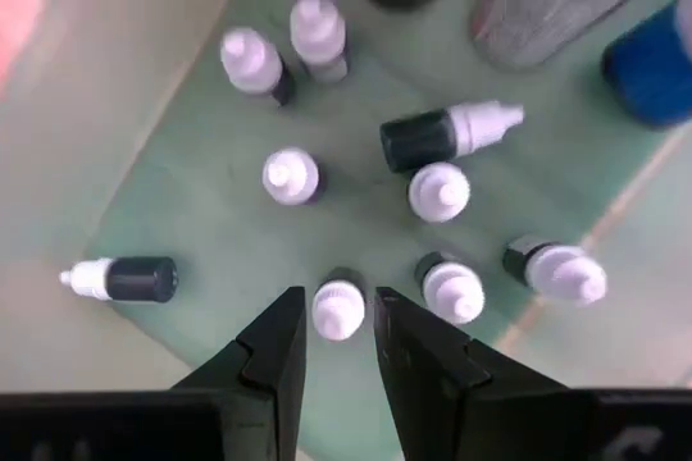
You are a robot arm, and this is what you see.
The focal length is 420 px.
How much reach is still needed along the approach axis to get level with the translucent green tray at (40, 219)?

86 millimeters more.

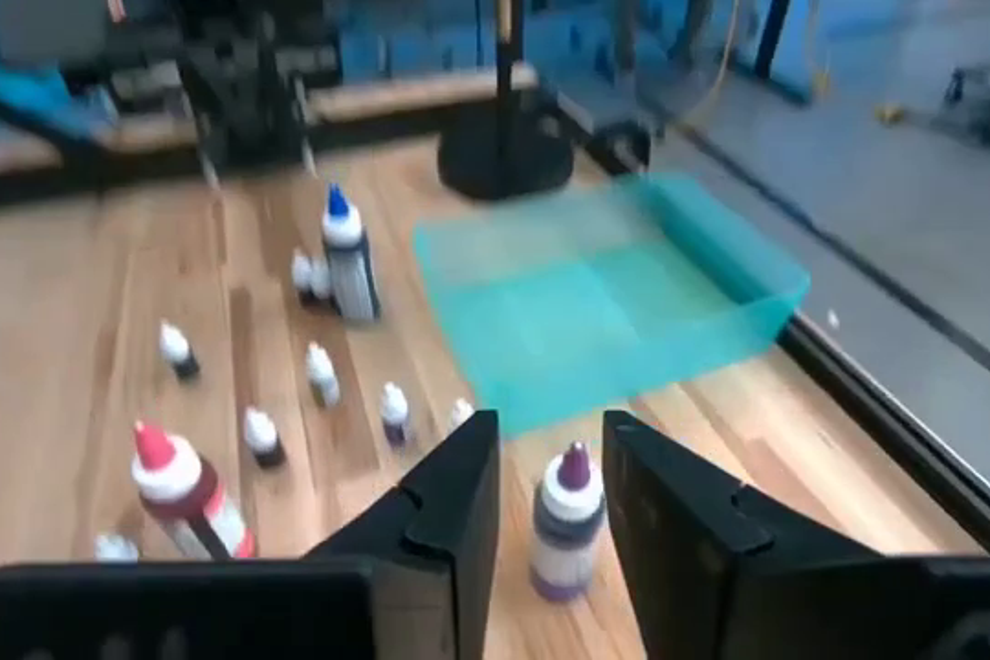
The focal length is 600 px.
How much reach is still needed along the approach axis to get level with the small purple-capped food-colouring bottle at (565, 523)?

128 millimeters more.

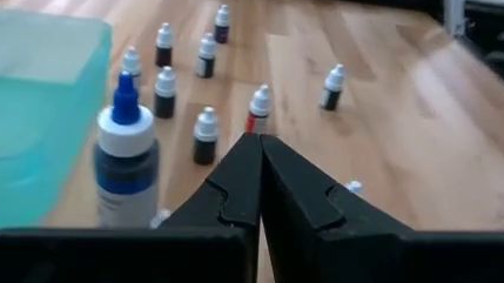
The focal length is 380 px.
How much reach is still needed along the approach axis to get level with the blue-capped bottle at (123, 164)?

64 millimeters more.

